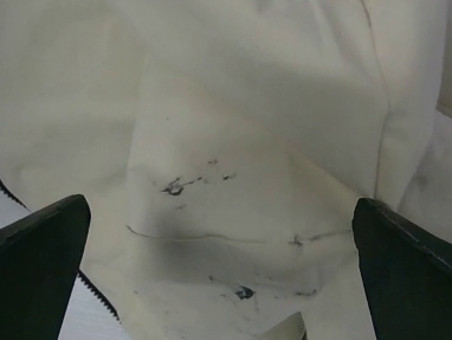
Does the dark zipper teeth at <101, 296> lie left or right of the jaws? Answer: Pretty sure it's left.
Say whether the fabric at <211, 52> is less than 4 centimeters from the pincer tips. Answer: no
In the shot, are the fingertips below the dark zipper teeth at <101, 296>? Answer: No.
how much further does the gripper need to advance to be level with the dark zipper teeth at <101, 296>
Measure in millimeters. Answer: 45 millimeters forward.
